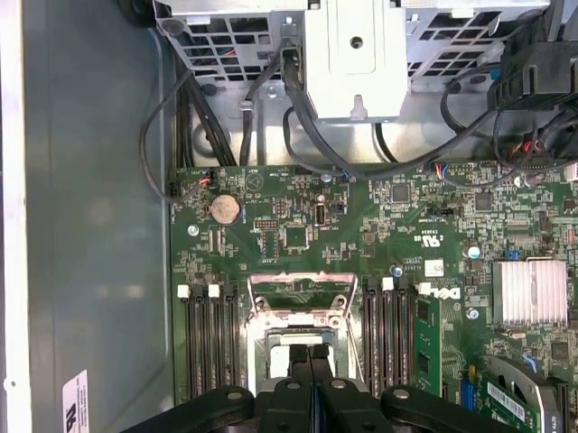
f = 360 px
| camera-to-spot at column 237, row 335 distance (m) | 0.25 |
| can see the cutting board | N |
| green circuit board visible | Y |
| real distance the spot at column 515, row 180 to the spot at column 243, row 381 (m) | 0.24 |
